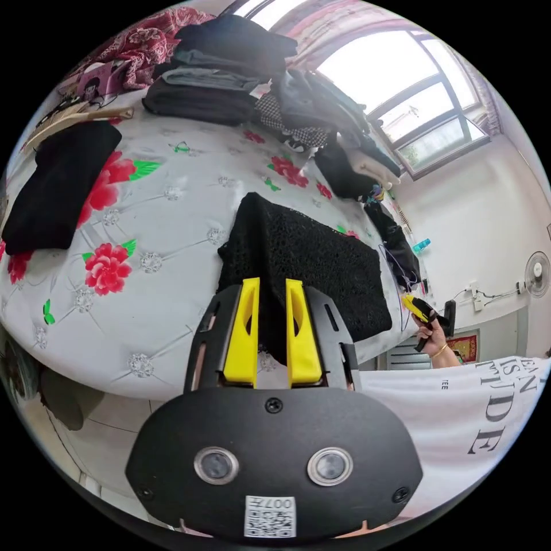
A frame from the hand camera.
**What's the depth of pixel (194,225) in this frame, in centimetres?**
That's 26.1 cm.

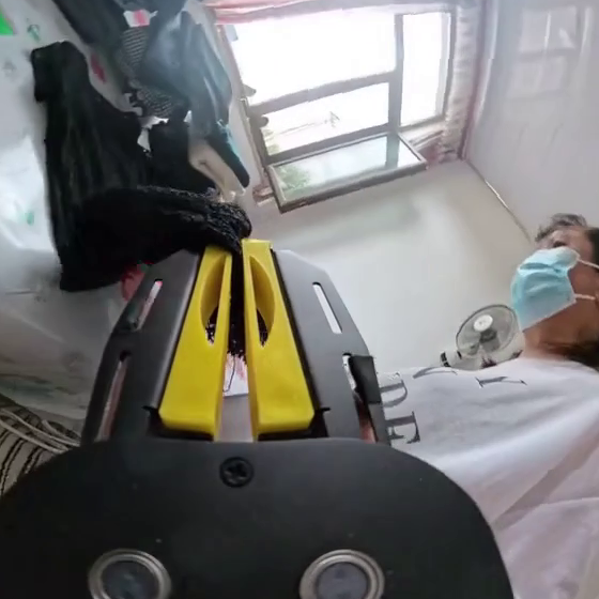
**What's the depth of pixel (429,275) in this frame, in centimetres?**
That's 268.7 cm.

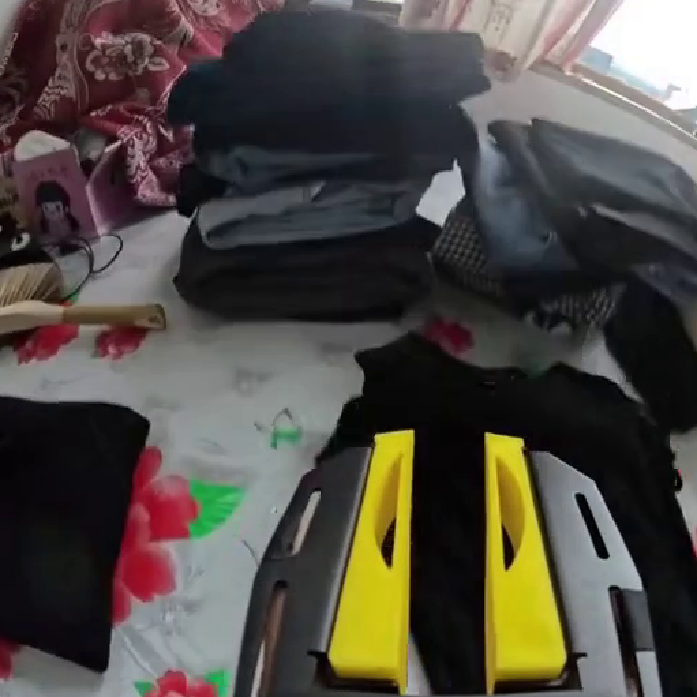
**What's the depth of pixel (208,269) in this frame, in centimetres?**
That's 54.5 cm.

